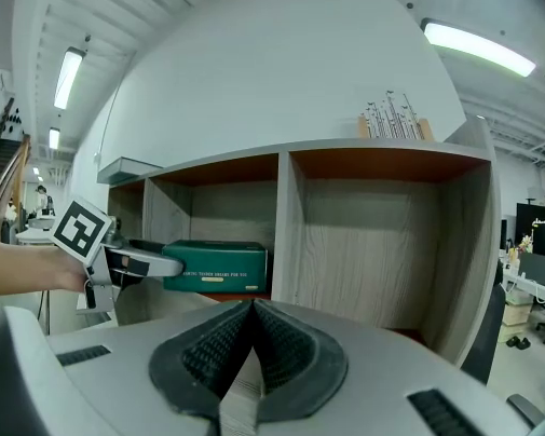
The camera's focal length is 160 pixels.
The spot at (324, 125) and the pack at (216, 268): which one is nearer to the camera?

The pack at (216, 268).

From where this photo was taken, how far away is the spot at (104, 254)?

5.4 inches.

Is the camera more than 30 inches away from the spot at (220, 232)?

No.

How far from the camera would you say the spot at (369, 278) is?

10.4 inches.

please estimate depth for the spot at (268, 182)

13.3 inches.

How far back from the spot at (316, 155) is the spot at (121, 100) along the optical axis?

24.9 inches.

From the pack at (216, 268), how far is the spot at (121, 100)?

64.9 inches.

